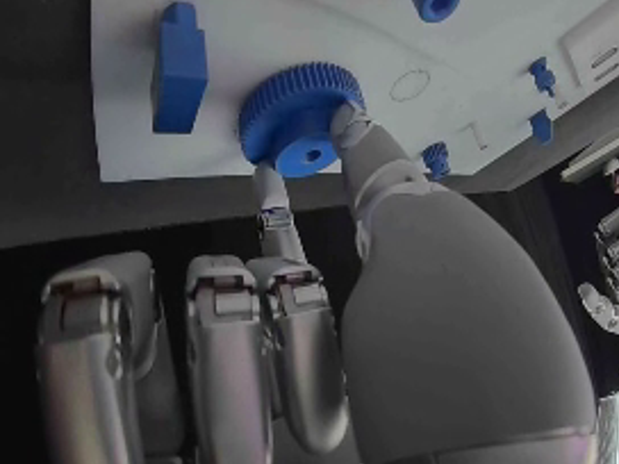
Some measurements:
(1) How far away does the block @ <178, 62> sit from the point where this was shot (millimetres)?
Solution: 65 mm
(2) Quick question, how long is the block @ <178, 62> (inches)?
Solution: 1.2 in
